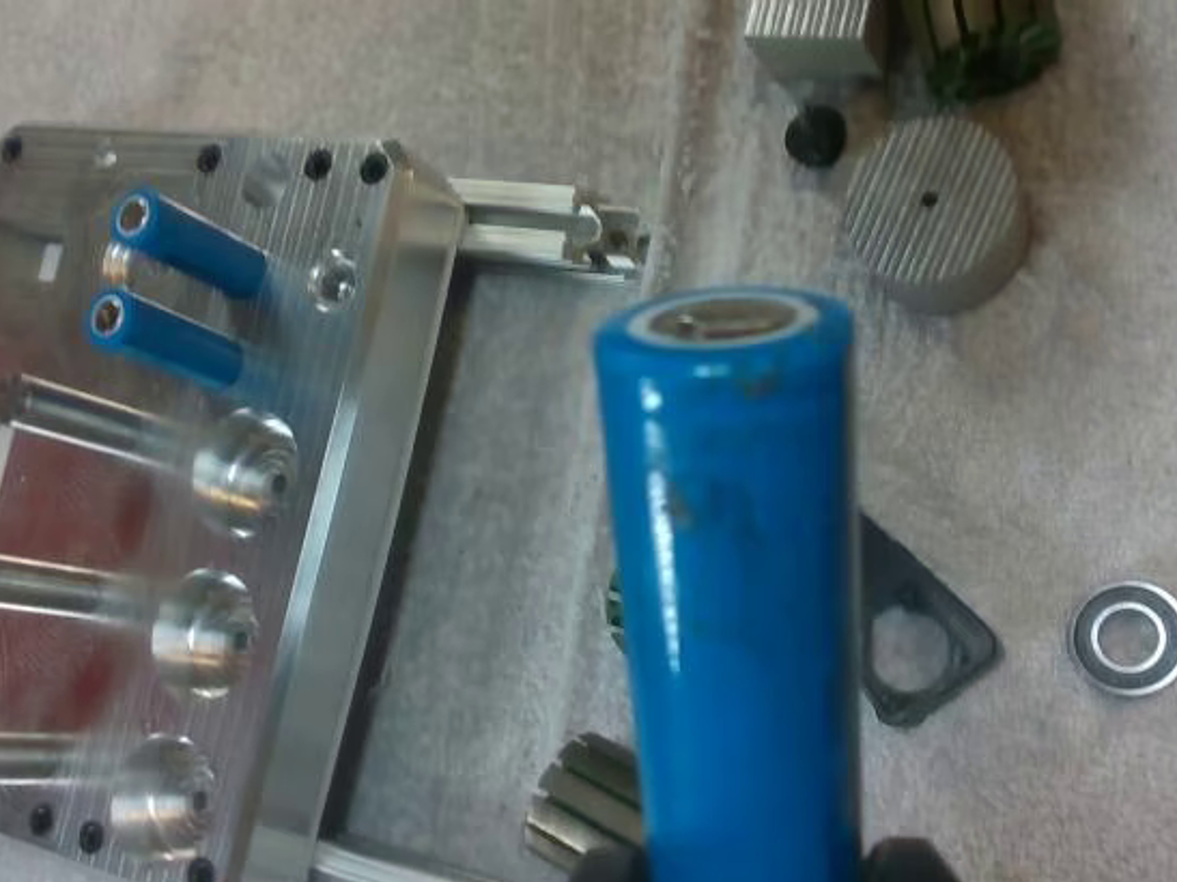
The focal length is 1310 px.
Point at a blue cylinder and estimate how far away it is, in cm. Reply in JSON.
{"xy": [151, 224], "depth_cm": 37.3}
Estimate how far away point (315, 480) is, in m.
0.392
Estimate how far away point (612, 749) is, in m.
0.375
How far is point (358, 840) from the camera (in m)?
0.420
